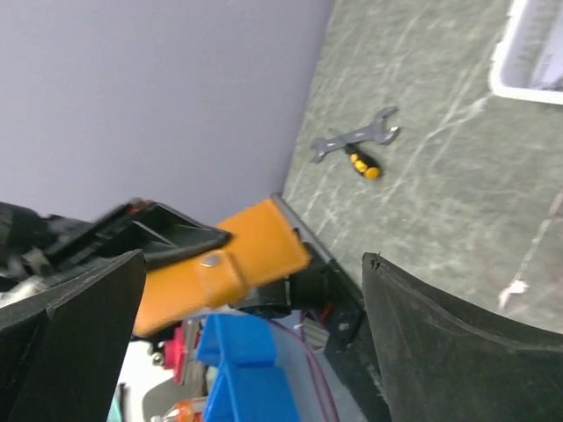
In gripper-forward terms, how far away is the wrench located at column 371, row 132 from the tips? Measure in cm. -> 33.9 centimeters
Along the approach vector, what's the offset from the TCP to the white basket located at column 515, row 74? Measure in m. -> 0.206 meters
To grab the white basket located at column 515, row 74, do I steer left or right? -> Right
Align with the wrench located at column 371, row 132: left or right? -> Right
